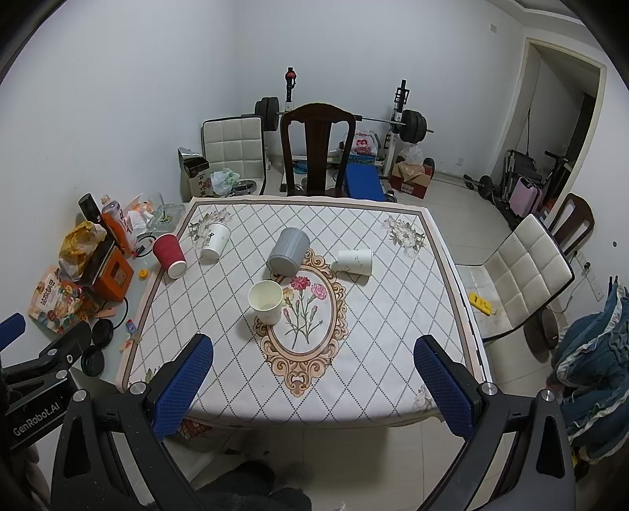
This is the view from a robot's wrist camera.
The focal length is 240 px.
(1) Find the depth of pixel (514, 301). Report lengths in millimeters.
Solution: Roughly 838 mm.
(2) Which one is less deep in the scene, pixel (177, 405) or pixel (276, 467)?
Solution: Pretty sure it's pixel (177, 405).
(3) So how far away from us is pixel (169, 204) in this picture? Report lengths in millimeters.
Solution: It's roughly 762 mm from the lens.
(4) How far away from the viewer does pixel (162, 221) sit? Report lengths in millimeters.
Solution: 720 mm from the camera.
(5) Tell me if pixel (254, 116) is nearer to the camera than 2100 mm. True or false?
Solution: true
